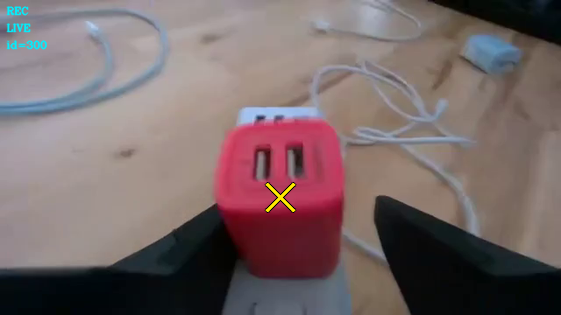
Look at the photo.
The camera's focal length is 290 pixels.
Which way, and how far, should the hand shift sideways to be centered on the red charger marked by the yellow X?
left: 1.1cm
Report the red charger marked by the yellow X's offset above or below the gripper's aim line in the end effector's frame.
up: 2.2cm
